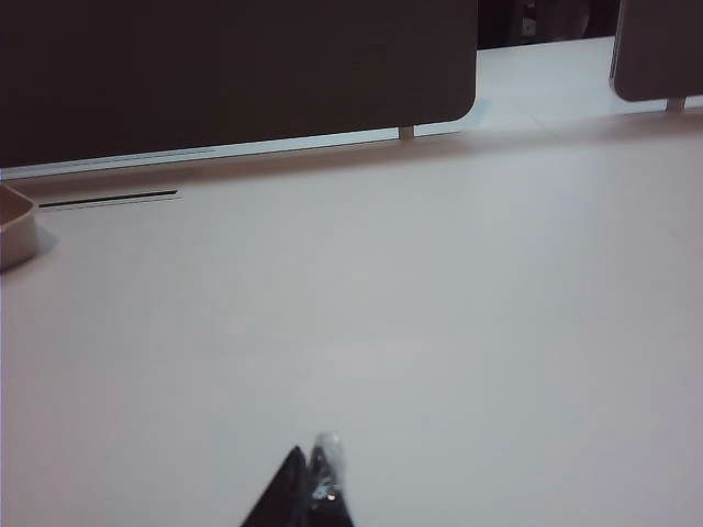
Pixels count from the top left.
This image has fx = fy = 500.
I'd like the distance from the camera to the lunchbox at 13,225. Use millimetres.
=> 495
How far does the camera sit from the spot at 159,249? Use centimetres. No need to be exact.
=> 52
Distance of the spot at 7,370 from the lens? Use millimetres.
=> 368
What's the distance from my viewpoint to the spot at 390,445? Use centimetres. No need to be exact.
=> 28
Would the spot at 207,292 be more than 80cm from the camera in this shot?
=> no
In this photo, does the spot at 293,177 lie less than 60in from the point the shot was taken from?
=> yes
